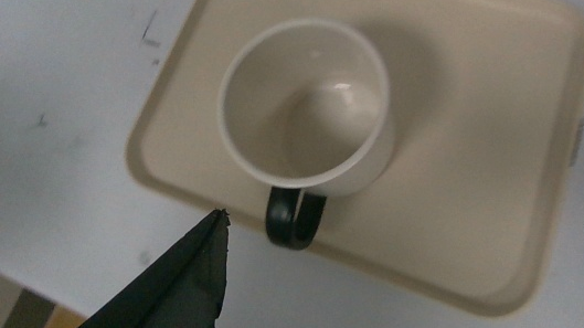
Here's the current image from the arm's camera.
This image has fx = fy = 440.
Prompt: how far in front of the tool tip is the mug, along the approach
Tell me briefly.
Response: 7.7in.

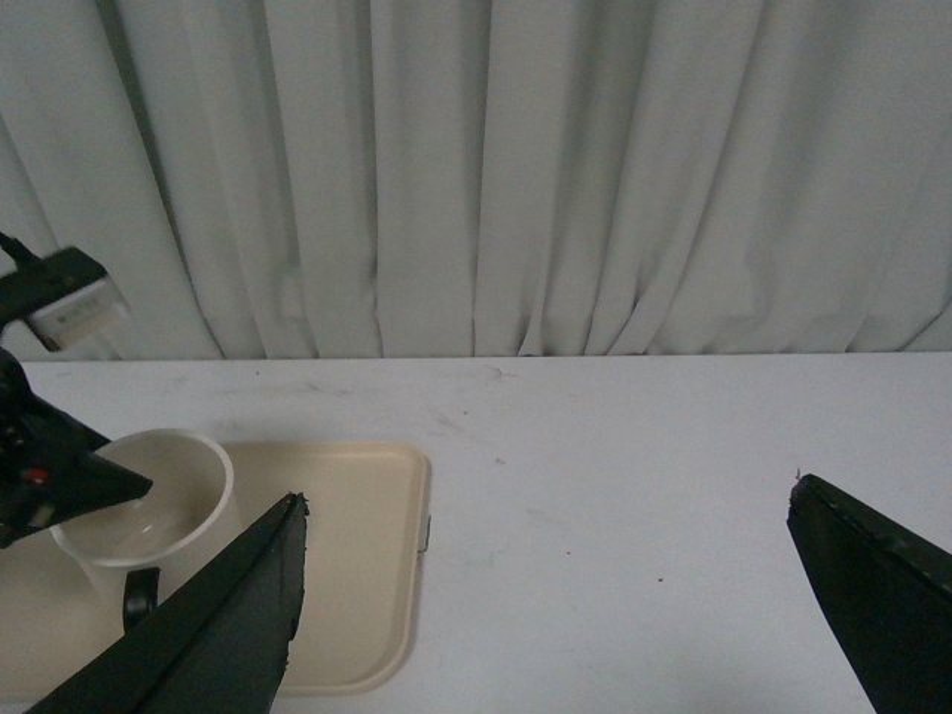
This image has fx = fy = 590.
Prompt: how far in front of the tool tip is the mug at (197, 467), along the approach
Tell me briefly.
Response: 9.0in.

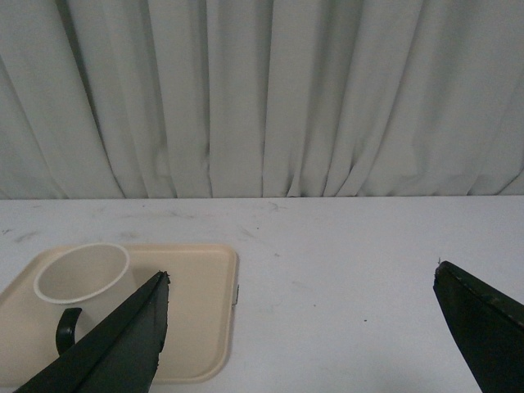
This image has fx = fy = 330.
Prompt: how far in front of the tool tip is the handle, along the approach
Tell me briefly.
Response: 4.9in.

